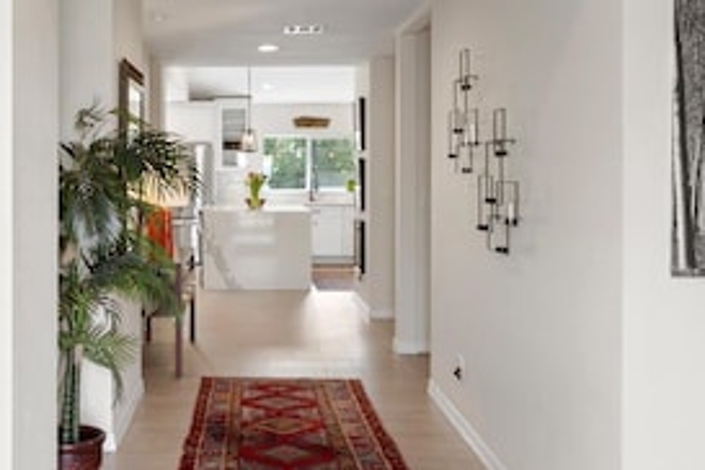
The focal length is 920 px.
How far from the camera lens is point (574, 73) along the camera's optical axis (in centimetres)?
317

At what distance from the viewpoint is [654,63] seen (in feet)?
9.19

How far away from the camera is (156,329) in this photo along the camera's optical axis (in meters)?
7.47

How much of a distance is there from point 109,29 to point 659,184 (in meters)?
2.67

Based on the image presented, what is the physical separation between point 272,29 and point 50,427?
13.7 ft

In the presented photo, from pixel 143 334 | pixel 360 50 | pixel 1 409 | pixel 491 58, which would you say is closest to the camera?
pixel 1 409

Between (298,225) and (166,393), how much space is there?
17.6ft

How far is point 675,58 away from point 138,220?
2404mm

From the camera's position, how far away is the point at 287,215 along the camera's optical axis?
1057 centimetres

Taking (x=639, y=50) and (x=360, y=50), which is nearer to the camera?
(x=639, y=50)

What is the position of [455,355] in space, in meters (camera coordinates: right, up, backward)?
(0.51, -0.62, -4.89)

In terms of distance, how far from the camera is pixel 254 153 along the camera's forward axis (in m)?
13.2

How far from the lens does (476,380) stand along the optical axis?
4472mm

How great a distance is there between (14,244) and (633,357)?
5.97 ft

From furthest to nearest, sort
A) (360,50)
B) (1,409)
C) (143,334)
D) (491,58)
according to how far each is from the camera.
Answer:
(360,50)
(143,334)
(491,58)
(1,409)

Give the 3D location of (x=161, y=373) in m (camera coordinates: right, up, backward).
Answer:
(-1.27, -0.91, -5.99)

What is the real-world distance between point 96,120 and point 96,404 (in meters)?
1.32

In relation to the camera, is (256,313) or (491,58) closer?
(491,58)

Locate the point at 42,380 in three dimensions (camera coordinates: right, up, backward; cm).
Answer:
(-101, -48, -290)

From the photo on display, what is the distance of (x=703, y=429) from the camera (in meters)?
2.87

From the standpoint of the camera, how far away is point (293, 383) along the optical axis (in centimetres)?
581

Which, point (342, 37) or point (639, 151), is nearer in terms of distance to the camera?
point (639, 151)

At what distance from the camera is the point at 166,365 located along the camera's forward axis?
245 inches
